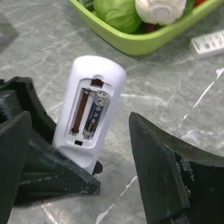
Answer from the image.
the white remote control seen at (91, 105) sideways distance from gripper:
0.9 centimeters right
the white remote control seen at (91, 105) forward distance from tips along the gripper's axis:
2.5 centimeters
